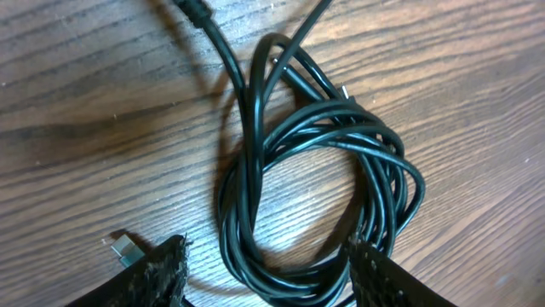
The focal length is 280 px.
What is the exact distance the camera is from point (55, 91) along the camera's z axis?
0.107 m

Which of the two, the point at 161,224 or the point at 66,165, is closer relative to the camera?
the point at 66,165

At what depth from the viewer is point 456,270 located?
229 millimetres

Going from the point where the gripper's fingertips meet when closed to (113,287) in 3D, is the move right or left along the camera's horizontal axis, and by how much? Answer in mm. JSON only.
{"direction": "left", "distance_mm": 34}

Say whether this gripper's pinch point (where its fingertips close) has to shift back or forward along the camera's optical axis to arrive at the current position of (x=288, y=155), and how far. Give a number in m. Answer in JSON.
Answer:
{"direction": "forward", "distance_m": 0.037}

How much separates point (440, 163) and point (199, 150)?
0.160 meters

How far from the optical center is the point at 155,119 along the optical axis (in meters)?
0.121

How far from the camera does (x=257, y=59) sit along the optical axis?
116mm

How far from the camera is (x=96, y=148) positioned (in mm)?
116

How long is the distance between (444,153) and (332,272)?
11.1cm

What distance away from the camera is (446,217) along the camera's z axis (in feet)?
0.676

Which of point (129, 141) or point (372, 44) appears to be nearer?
point (129, 141)

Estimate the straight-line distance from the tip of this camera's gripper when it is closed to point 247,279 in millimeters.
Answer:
56

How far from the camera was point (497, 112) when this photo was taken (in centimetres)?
19.5

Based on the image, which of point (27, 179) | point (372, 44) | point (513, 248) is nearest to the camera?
point (27, 179)

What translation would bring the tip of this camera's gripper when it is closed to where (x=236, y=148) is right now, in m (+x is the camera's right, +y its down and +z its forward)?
(-0.017, -0.036, 0.042)

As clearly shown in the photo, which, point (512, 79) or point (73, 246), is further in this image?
point (512, 79)

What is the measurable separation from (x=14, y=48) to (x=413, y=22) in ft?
0.599

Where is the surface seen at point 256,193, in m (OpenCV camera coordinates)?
(-0.007, 0.017, 0.120)

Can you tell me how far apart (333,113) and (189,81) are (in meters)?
0.068

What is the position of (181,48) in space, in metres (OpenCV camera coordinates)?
(-0.039, -0.045, 0.117)

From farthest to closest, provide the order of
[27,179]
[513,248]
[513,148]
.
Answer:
[513,248], [513,148], [27,179]

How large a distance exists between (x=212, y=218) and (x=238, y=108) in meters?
0.058

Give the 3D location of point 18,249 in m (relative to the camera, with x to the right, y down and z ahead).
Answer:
(-0.109, 0.041, 0.117)

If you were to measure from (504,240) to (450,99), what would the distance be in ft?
0.515

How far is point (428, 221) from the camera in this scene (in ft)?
0.657

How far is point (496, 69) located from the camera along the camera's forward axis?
18.3 cm
